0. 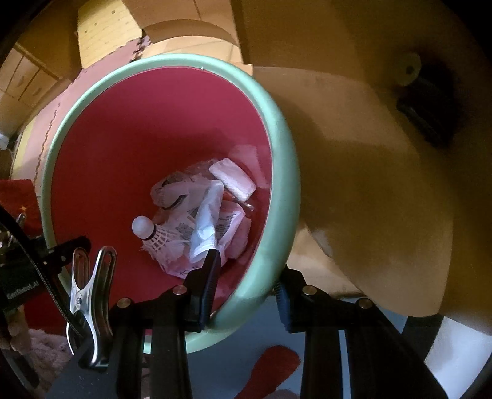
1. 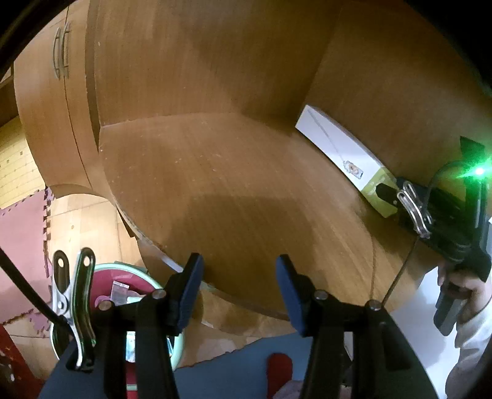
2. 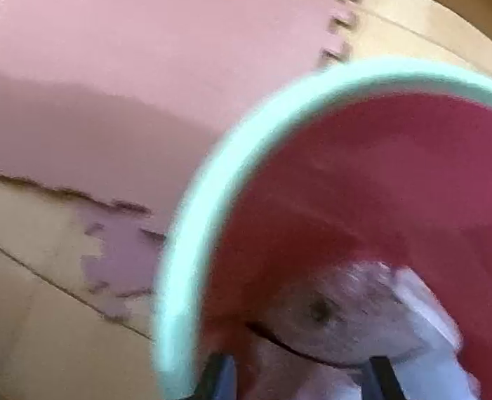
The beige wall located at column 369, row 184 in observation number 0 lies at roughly 201 mm from the camera.
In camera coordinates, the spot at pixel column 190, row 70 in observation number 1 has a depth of 204 mm.
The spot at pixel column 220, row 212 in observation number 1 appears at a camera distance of 159 mm.
